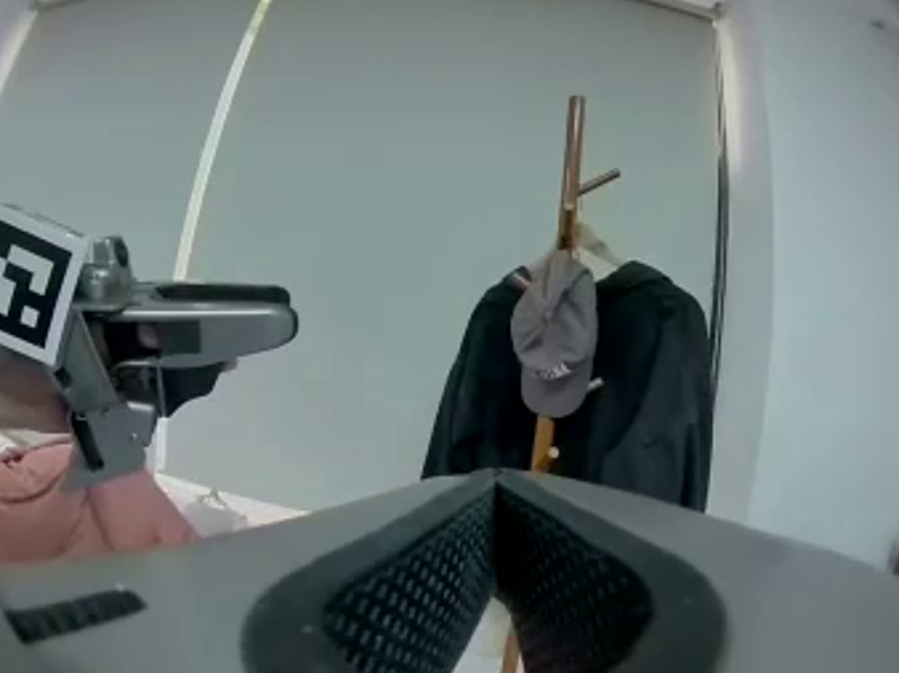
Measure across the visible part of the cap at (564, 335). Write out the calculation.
True size ≈ 13.7 cm
Opposite edges: (512, 335), (597, 335)
Size in the image = 597 - 512 = 85 px
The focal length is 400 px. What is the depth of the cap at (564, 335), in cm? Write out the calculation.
Depth = focal length · true size / size in the image = 400 · 13.7 / 85 = 64.5 cm
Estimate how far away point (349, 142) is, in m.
1.205
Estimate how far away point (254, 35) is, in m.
1.234
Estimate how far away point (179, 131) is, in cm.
117.6
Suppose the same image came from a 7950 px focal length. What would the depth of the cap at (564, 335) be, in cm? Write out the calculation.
Depth = focal length · true size / size in the image = 7950 · 13.7 / 85 = 1281.4 cm
